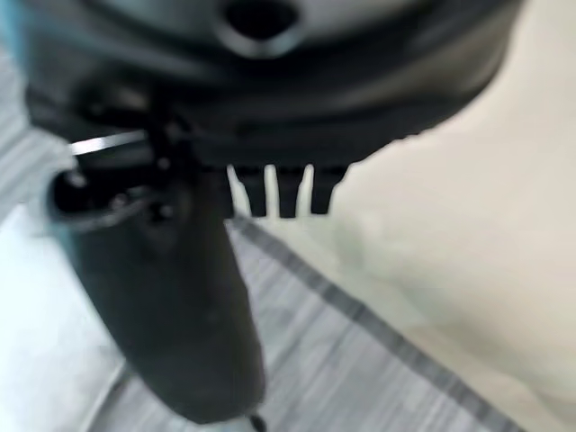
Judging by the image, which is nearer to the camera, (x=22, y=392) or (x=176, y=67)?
(x=176, y=67)

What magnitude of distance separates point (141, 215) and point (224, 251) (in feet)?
0.089

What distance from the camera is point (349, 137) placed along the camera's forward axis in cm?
5.9

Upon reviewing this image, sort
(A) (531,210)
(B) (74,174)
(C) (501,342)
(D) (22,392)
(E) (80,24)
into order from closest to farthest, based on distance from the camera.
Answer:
1. (E) (80,24)
2. (B) (74,174)
3. (A) (531,210)
4. (C) (501,342)
5. (D) (22,392)

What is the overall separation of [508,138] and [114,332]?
24.3 centimetres

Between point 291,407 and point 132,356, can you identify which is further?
point 291,407

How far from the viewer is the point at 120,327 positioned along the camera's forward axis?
7.4 centimetres

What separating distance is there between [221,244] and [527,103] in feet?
0.758

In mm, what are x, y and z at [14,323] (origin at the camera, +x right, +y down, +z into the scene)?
(-468, 169, 463)

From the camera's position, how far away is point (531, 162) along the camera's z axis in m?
0.180

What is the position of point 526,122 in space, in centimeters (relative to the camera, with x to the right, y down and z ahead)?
(16.2, -7.0, 18.3)

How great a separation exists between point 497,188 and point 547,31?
134 mm

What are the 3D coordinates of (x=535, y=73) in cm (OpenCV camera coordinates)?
(17.8, -10.8, 19.0)

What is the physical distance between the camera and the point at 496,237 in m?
0.191

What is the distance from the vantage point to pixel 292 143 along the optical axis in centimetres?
6.1

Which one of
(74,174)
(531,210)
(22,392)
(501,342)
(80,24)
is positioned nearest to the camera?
(80,24)

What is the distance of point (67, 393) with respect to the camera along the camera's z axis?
0.426 m

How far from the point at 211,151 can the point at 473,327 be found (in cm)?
27.4

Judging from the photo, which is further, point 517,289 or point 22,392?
point 22,392

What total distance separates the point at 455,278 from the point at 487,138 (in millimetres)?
108

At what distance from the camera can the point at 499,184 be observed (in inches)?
7.29

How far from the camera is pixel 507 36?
0.166ft

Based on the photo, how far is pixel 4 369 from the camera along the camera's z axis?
440mm
